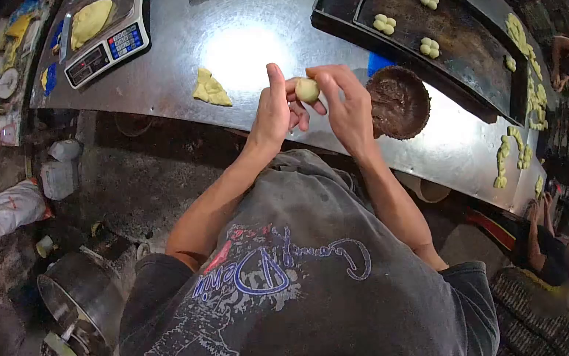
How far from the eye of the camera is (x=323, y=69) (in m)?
0.285

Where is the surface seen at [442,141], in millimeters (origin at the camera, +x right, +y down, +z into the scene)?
(529, -133, 624)

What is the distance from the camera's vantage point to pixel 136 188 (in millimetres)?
1330

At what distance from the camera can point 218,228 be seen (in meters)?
0.316

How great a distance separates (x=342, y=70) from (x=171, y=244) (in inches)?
14.97

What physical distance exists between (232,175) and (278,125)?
9.3cm

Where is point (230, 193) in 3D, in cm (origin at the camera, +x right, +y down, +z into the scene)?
(-7.6, 2.1, 30.9)

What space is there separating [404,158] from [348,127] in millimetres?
447

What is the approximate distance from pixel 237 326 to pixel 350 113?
277 mm

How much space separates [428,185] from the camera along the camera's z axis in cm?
111.1

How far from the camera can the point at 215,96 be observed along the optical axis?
54.7 cm

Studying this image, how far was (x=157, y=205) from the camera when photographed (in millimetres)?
1357

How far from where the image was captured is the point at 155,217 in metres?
1.368

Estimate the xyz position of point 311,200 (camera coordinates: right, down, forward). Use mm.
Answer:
(36, 30, 303)

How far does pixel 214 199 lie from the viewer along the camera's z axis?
31.3 cm

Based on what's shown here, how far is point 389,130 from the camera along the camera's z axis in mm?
557
